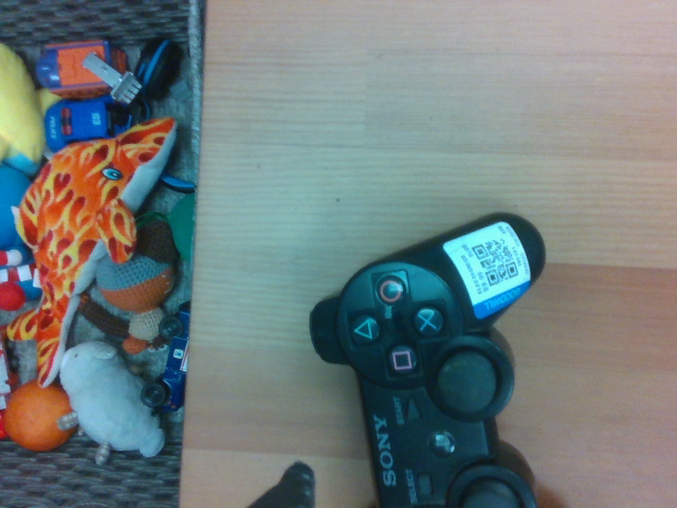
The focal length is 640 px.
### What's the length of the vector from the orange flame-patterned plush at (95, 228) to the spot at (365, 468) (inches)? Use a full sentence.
The direct distance between the orange flame-patterned plush at (95, 228) and the spot at (365, 468) works out to 18.1 inches.

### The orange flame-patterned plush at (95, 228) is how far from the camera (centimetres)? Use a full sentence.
From the lens, the orange flame-patterned plush at (95, 228) is about 63.2 centimetres away.

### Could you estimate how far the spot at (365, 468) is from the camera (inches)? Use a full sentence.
The spot at (365, 468) lies at roughly 10.3 inches from the camera.

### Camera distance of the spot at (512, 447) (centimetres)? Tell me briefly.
The spot at (512, 447) sits 24.5 centimetres from the camera.

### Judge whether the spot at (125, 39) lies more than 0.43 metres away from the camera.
yes

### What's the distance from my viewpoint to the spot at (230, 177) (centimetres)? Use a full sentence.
In this image, the depth of the spot at (230, 177) is roughly 26.6 centimetres.

